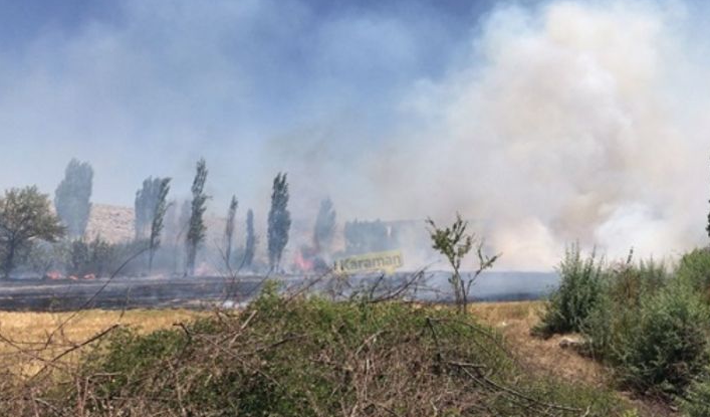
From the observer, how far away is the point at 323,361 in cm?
463

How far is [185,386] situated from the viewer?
4153mm

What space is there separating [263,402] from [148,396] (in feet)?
2.61

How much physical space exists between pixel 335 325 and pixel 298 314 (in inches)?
15.4

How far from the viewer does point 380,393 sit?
420cm

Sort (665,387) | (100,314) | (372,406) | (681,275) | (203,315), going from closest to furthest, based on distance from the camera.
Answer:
(372,406), (203,315), (665,387), (681,275), (100,314)

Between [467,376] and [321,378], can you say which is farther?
[467,376]

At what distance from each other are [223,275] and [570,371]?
20.5 feet

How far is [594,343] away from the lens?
11.0m

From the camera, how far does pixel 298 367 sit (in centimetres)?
429

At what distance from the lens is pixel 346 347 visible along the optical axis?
16.2 feet

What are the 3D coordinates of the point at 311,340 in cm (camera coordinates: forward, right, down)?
(503, -36, 110)

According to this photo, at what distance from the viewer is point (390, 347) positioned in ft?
17.1

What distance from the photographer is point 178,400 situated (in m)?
3.95

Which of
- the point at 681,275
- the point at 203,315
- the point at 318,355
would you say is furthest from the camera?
the point at 681,275

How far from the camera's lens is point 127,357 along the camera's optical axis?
5.47 meters

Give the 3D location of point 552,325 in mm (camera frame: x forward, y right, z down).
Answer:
(13162, 4419, 2604)

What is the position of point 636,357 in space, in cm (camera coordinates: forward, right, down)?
(936, 449, 238)

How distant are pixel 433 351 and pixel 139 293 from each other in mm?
50679

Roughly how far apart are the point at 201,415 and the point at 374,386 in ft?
3.97

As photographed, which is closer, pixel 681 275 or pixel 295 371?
pixel 295 371

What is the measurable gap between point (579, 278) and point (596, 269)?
60cm

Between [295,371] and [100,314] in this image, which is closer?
[295,371]
